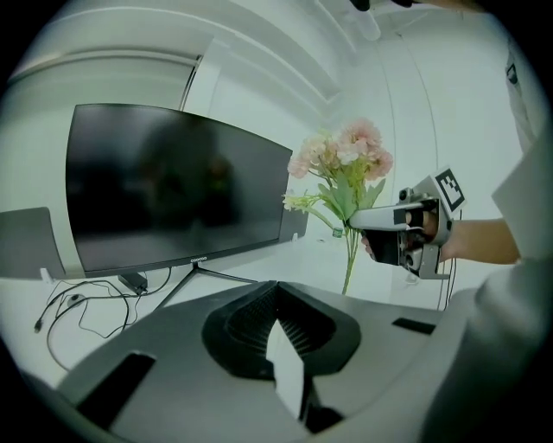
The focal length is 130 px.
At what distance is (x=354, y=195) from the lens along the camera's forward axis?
15.9 centimetres

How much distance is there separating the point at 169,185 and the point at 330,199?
312 millimetres

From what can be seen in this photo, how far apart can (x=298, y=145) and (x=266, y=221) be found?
1.997 feet

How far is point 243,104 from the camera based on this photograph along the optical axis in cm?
48.2

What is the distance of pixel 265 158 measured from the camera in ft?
1.249

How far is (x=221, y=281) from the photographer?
1.258 ft

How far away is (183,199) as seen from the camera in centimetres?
25.6

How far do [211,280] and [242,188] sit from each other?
0.313m

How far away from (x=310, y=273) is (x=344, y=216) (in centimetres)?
40.1

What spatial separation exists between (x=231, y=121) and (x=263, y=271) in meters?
0.645

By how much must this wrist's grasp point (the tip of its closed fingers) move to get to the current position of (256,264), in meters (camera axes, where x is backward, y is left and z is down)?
(-0.412, 0.096, 0.132)

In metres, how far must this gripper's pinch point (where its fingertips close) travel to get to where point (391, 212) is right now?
0.149

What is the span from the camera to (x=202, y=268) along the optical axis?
392 millimetres

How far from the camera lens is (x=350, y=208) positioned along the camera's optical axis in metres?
0.161

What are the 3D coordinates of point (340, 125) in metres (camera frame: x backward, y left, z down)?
(-0.909, -0.545, -0.813)

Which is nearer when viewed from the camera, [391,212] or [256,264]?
[391,212]

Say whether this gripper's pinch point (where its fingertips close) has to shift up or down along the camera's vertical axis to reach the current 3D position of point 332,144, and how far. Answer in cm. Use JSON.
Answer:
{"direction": "up", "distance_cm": 16.3}

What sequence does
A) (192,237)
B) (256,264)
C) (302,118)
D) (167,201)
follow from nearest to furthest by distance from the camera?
1. (167,201)
2. (192,237)
3. (256,264)
4. (302,118)

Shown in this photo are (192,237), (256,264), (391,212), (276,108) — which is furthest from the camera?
(276,108)

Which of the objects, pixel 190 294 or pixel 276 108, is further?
pixel 276 108

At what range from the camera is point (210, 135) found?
10.00 inches

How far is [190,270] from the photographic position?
39.6 cm

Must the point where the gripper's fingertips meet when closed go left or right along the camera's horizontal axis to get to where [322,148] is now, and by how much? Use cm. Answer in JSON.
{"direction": "right", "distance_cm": 5.6}

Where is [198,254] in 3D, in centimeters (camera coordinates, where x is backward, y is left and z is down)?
(-31.5, 21.4, 9.5)

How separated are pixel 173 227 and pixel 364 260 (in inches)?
33.89

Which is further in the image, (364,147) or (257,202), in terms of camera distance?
(257,202)

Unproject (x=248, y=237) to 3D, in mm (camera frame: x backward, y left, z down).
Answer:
(-423, 96, 59)
